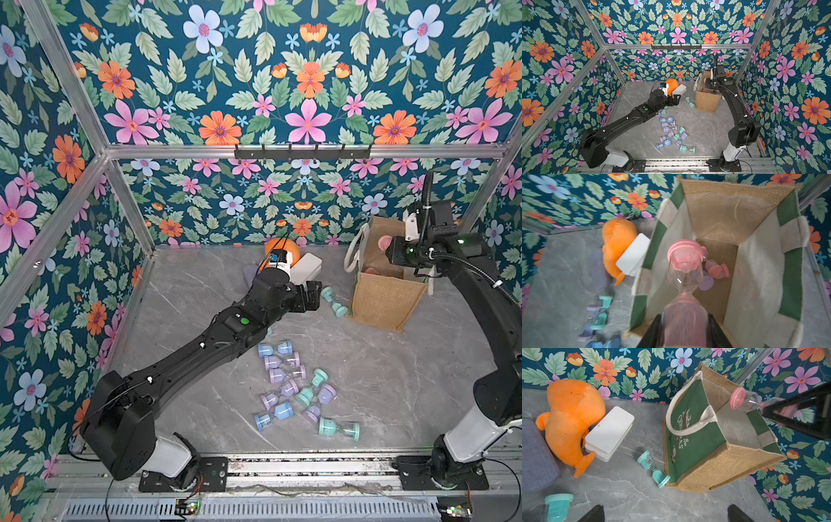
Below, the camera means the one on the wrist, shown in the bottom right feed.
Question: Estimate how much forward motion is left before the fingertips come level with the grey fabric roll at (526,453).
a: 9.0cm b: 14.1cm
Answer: b

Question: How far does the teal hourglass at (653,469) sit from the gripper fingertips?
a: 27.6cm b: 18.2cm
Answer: a

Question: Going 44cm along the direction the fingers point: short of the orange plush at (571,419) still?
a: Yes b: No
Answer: b

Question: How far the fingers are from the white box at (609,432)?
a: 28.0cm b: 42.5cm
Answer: a

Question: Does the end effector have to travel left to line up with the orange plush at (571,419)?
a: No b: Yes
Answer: b

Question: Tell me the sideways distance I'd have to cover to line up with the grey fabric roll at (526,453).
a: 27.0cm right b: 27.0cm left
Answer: b

